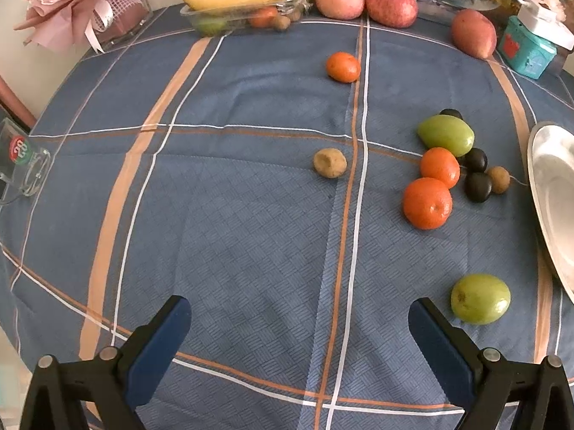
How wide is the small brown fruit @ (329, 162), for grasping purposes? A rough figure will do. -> approx. 3 centimeters
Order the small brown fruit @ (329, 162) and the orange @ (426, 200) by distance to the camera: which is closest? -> the orange
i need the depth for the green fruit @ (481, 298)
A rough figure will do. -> approx. 15 centimeters
